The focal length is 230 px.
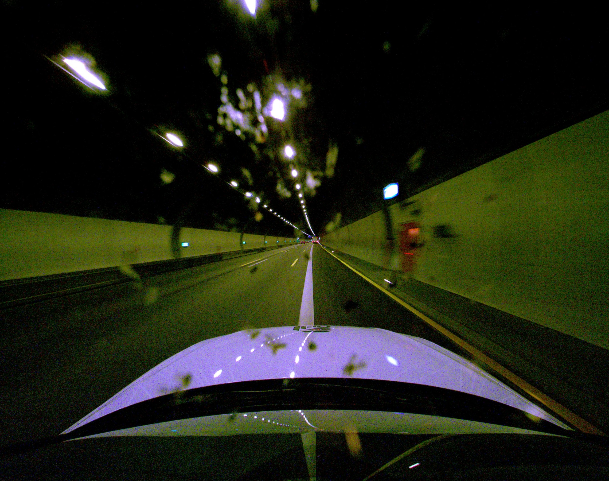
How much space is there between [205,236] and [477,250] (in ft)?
90.6

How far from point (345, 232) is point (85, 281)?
22353mm

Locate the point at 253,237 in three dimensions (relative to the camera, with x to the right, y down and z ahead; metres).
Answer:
(-11.95, -0.39, 49.54)

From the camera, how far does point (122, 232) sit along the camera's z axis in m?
15.5

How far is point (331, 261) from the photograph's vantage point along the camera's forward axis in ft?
53.5

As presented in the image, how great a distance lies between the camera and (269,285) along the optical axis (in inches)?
314

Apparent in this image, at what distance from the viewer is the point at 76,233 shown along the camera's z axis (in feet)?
41.1

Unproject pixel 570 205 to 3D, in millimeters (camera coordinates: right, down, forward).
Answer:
(3938, -498, 3430)

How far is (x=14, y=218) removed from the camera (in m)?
9.81

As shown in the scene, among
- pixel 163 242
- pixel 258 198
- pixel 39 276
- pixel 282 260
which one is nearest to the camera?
pixel 39 276

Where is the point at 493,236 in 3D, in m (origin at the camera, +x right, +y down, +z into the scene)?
(3.97, -0.06, 4.90)

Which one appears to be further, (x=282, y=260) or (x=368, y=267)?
(x=282, y=260)

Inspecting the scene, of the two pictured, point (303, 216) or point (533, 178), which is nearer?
point (533, 178)

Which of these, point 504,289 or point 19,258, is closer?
point 504,289

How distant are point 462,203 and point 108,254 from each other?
61.7 ft

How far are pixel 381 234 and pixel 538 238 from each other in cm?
884

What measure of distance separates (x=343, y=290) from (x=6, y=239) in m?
14.2

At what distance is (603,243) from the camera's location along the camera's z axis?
304 centimetres

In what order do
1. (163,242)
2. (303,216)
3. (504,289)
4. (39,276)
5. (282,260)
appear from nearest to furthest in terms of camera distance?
(504,289)
(39,276)
(282,260)
(163,242)
(303,216)

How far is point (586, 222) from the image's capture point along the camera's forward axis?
3237mm

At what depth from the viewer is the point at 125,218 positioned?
50.4 feet

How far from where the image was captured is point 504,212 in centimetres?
460

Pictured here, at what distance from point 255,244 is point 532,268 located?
163ft
